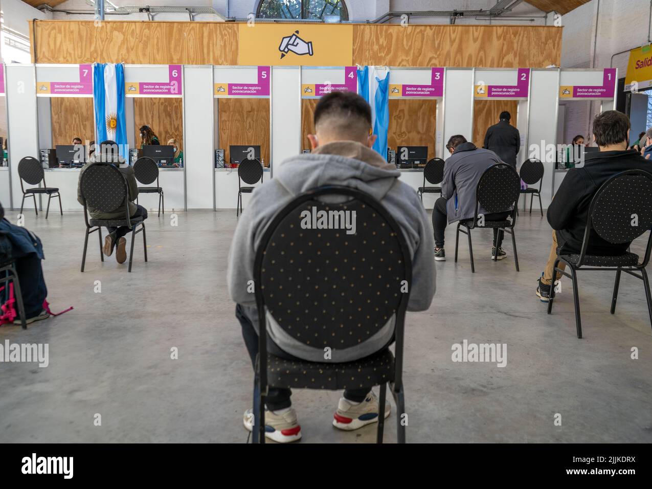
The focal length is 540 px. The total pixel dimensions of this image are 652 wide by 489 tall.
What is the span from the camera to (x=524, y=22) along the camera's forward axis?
14625mm

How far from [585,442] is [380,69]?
802 centimetres

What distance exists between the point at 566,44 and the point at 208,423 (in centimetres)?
1445

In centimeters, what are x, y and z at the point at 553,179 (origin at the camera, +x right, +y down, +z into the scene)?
(396, -113, 930)

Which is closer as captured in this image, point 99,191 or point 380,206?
point 380,206

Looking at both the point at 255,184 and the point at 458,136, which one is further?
the point at 255,184

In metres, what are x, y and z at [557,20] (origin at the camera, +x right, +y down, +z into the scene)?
(6.00, -5.79, 13.85)

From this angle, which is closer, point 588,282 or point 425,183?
point 588,282

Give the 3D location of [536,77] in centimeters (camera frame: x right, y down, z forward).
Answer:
(357, -284, 909)

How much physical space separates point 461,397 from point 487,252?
138 inches

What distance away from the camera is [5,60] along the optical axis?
11913 mm

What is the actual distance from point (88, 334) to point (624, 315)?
122 inches

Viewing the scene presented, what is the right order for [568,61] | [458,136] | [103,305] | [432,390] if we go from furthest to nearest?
[568,61] → [458,136] → [103,305] → [432,390]

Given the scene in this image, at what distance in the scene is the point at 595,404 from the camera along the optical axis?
2046mm

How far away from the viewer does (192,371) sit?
2.36m

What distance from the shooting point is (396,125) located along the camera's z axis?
11.1 m

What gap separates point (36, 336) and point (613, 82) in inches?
380

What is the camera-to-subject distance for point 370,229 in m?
1.21

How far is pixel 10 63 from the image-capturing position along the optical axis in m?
8.69

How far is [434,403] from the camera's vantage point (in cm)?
206

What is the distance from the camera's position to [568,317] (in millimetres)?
3211

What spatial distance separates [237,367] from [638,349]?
6.45 feet

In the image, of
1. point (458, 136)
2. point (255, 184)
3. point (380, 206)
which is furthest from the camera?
point (255, 184)
